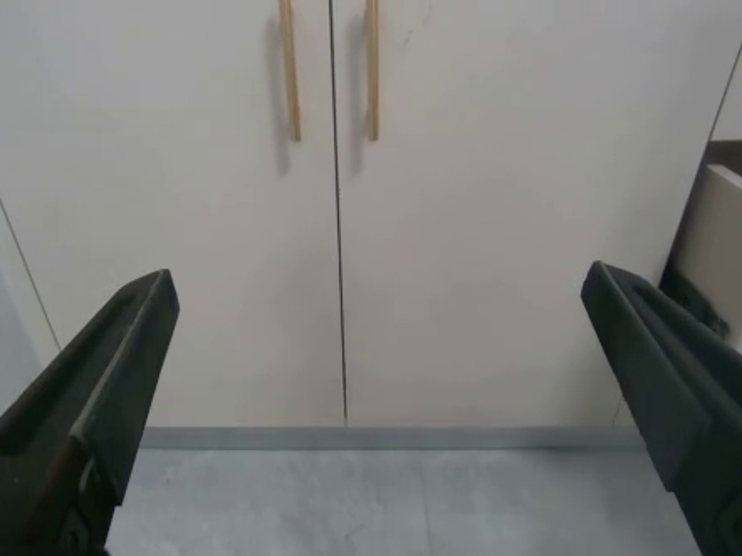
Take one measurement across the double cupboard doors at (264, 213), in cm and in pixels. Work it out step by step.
Physical size ≈ 76.9 cm
Edge pixels: (7, 213), (680, 213)
Apparent size = 680 - 7 = 673 px
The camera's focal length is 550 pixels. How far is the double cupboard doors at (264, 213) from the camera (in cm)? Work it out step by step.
Distance from the camera = focal length · physical size / apparent size = 550 · 76.9 / 673 = 62.8 cm
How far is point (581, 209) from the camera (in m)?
0.621
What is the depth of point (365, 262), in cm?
66.2
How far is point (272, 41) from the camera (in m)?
0.516
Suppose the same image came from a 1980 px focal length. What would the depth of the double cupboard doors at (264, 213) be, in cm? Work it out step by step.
Distance from the camera = focal length · physical size / apparent size = 1980 · 76.9 / 673 = 226.2 cm
